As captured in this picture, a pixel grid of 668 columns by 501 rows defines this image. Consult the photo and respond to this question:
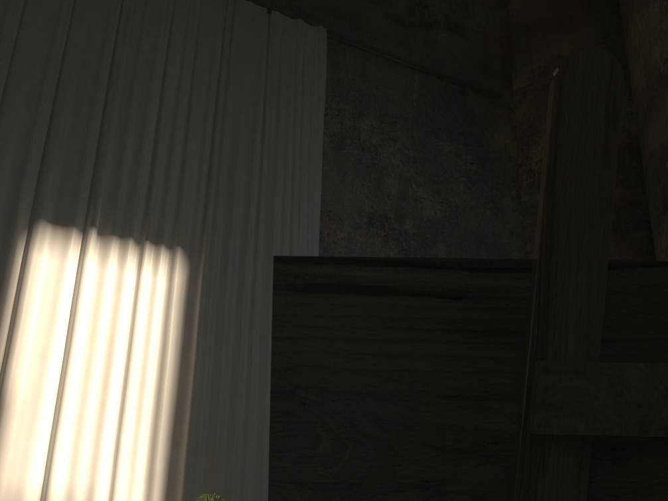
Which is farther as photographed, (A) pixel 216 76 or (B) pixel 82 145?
(A) pixel 216 76

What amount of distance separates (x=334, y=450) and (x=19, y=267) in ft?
23.7

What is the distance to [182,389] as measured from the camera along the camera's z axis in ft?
22.5

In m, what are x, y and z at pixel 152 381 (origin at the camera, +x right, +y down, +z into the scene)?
(-2.14, 1.53, 6.74)

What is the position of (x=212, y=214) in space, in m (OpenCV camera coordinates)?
(-1.61, -0.47, 7.89)

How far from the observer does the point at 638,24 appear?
30.7 feet

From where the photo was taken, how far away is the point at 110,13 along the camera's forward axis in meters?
8.34

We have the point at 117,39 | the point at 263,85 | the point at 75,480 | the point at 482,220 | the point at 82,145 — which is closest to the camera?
the point at 75,480

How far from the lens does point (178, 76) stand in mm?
8438

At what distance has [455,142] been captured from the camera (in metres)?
10.5

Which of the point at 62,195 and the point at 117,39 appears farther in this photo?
the point at 117,39

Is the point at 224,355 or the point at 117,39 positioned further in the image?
the point at 117,39

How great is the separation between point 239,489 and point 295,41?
675 cm

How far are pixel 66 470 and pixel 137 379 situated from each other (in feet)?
4.02

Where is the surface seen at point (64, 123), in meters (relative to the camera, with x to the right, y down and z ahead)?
(-3.32, -1.54, 7.47)

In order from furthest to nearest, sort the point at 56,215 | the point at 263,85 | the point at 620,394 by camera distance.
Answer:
the point at 263,85
the point at 56,215
the point at 620,394

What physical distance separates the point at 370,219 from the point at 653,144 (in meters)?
4.17

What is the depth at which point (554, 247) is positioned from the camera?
0.40m

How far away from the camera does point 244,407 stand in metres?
7.03

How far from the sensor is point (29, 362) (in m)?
6.28

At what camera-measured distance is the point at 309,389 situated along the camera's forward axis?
0.40m

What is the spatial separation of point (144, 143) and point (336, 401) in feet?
26.1

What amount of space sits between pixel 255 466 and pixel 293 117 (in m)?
5.09
